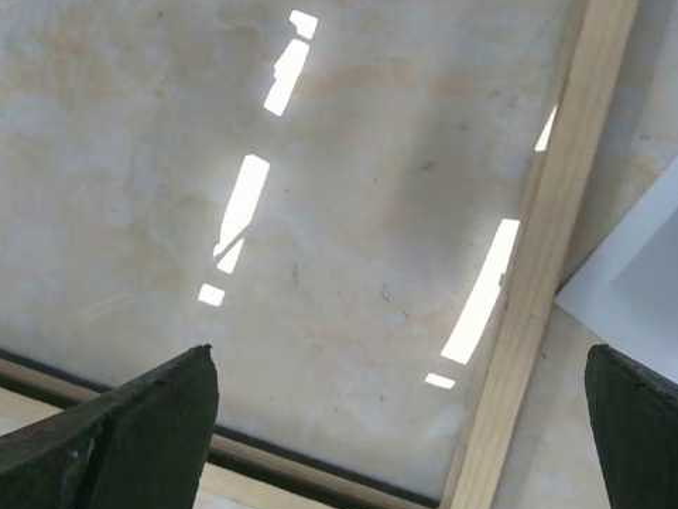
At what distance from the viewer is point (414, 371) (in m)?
0.247

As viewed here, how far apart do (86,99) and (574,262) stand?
21.1cm

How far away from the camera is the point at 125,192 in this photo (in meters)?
0.278

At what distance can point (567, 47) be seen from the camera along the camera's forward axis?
190 mm

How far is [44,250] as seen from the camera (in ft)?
0.987

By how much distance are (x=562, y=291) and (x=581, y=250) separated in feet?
0.055

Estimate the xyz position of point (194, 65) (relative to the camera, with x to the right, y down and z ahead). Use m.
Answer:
(-0.056, -0.074, 0.253)

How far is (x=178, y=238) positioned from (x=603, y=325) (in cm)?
17.9

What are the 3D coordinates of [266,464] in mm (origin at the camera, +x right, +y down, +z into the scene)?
(-31, 93, 274)

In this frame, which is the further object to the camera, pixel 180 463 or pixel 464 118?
pixel 464 118

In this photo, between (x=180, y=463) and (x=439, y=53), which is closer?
(x=180, y=463)

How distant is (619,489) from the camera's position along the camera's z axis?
11.7cm

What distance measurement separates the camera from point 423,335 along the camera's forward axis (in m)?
0.242

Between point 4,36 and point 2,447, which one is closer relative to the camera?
point 2,447

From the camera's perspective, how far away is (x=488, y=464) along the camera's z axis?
22.3 centimetres

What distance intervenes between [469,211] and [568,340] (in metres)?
0.062

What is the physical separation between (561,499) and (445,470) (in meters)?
0.049

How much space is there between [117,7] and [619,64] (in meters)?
0.195

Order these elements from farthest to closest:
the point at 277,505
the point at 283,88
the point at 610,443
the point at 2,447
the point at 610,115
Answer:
the point at 277,505 > the point at 283,88 > the point at 610,115 > the point at 610,443 > the point at 2,447

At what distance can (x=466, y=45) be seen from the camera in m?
0.213

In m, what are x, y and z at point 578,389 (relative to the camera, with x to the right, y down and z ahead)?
(0.092, 0.052, 0.224)

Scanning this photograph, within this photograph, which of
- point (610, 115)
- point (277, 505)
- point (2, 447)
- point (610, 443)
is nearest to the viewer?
point (2, 447)

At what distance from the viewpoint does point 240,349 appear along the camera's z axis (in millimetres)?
275
